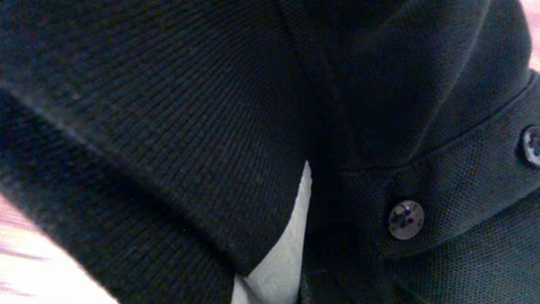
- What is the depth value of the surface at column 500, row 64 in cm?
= 8.8
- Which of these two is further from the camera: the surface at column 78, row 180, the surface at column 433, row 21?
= surface at column 433, row 21
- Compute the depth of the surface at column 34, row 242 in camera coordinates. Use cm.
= 9.2
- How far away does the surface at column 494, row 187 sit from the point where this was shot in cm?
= 8.9
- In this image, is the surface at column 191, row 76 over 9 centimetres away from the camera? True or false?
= False.
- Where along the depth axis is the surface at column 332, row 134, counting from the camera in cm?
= 9.2
